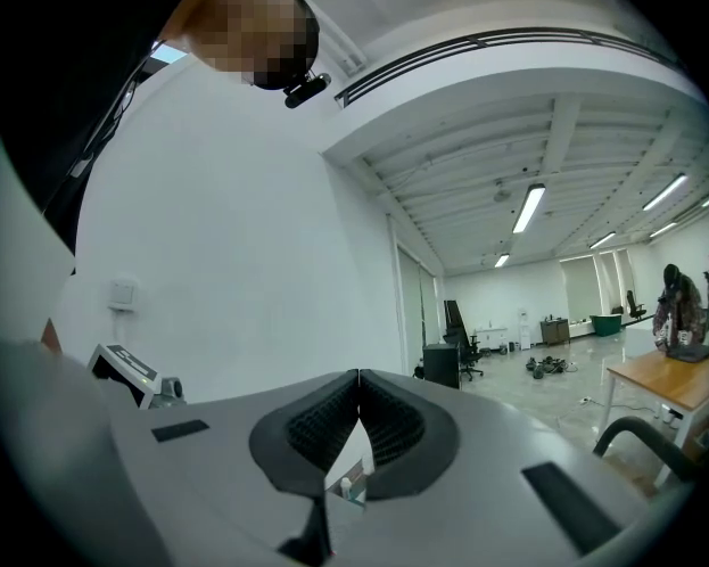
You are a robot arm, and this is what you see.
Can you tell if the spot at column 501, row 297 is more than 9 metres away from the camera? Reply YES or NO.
NO
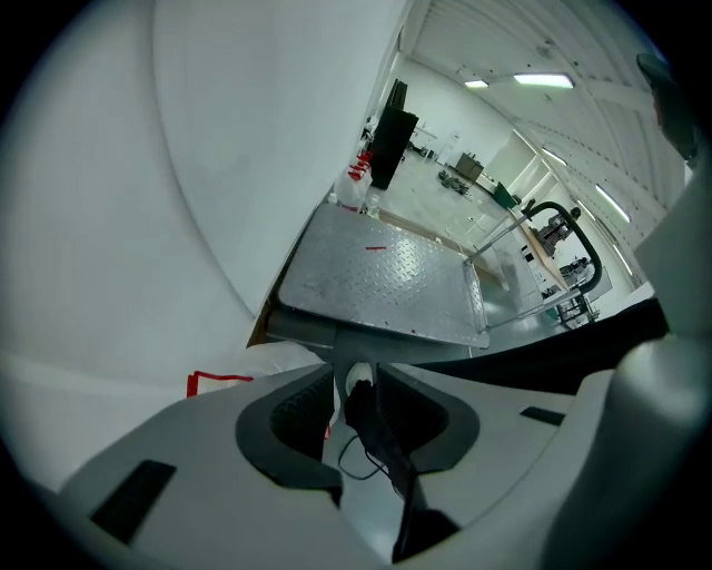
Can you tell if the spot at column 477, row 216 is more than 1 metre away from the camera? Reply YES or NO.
YES
